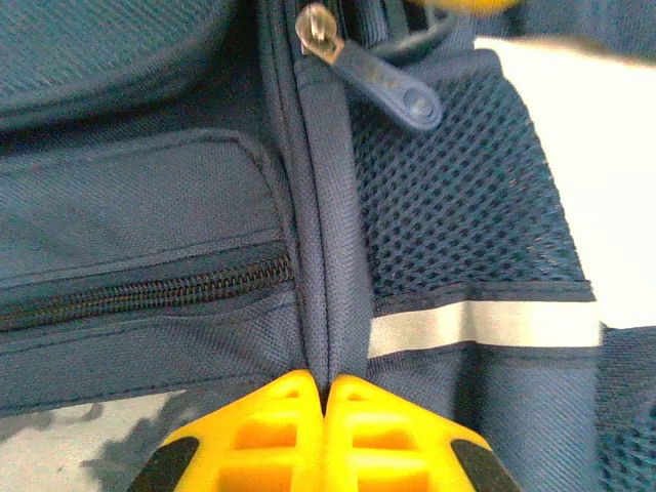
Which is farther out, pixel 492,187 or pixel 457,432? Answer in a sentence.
Of pixel 492,187 and pixel 457,432, the more distant from the viewpoint is pixel 492,187.
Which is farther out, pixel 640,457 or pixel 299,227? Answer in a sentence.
Of pixel 640,457 and pixel 299,227, the more distant from the viewpoint is pixel 640,457.
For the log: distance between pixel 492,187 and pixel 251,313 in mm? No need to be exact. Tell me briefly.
The 3D distance between pixel 492,187 and pixel 251,313 comes to 70 mm.
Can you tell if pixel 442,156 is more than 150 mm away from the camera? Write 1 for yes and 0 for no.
0
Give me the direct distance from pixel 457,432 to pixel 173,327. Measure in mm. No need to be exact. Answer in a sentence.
The segment joining pixel 457,432 and pixel 173,327 has a length of 75 mm.
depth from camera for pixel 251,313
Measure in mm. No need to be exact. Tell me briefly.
The distance between the lens and pixel 251,313 is 103 mm.
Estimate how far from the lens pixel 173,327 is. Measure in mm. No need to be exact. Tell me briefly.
The image puts pixel 173,327 at a depth of 107 mm.
